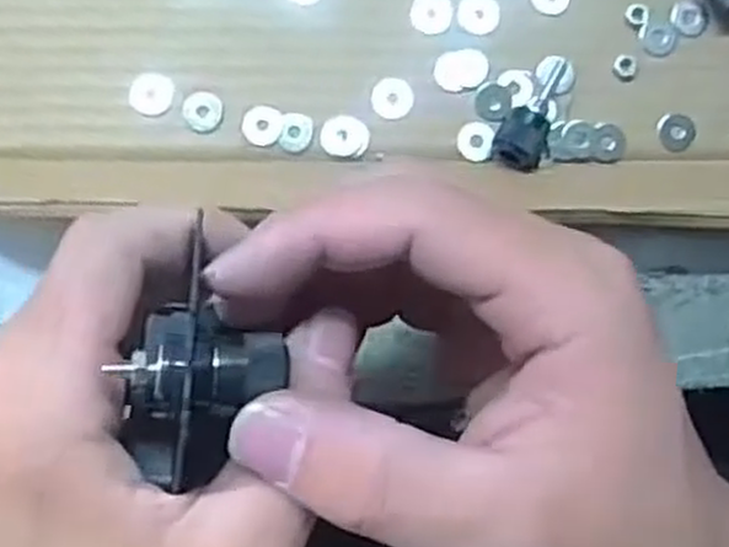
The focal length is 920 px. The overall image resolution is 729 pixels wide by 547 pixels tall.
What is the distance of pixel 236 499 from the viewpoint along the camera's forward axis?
0.638 feet

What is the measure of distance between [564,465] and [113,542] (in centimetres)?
9.4

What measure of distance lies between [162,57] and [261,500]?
157 millimetres

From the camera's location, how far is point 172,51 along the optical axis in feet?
0.96

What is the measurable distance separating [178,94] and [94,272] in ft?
0.35

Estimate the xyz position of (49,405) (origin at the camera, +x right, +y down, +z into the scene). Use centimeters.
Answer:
(-6.2, 2.6, 18.8)

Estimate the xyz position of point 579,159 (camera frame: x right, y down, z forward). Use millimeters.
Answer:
(68, -36, 288)

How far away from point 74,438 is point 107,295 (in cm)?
3.0

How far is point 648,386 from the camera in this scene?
0.618ft

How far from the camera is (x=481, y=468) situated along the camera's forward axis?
17.7 centimetres

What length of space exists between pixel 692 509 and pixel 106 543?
0.12 m

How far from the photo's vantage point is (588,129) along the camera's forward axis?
28.8 cm

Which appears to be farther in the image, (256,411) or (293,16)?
(293,16)

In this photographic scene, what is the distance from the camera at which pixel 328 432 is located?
18.0 centimetres

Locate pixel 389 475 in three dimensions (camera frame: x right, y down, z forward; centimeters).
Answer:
(0.5, 3.9, 17.7)

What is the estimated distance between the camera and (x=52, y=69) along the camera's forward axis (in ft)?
0.97

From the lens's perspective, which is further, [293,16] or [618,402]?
[293,16]

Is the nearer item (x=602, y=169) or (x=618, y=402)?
(x=618, y=402)

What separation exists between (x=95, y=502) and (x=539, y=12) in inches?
7.72

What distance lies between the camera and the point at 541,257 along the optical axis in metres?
0.18

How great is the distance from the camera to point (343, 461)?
178 millimetres
